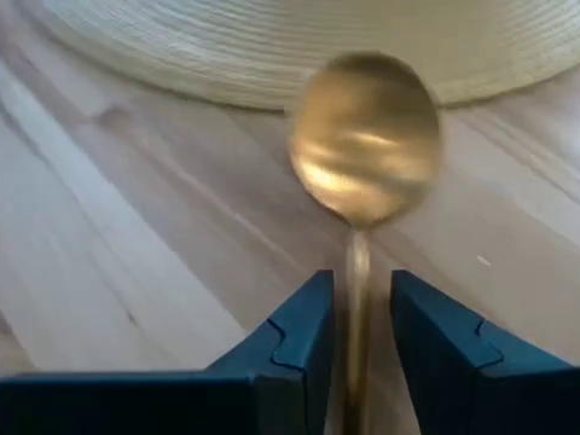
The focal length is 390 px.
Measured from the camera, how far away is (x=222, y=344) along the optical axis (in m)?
0.106

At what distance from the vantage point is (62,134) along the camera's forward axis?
0.150 m

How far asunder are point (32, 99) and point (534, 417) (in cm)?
18.5

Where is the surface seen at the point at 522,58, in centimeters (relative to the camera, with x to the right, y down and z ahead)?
(9.2, -6.3, 14.6)

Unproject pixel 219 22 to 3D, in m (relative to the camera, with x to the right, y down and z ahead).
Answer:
(-0.030, -0.083, 0.171)

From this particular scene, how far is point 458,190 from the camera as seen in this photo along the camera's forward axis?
0.122 metres

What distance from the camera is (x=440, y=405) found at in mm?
70

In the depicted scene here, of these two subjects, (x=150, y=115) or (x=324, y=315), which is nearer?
(x=324, y=315)

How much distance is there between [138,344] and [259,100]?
0.091 m

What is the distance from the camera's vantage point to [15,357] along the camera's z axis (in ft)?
0.363

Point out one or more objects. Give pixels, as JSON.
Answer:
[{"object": "gold metal spoon", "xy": [361, 133]}]

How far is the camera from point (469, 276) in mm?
108

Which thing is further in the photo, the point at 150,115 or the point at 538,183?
the point at 150,115

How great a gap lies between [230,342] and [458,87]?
0.390ft

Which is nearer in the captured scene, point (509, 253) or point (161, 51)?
point (509, 253)

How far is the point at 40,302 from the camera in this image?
118mm

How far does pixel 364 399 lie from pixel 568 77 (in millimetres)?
141

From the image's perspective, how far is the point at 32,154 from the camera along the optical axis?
0.146 m
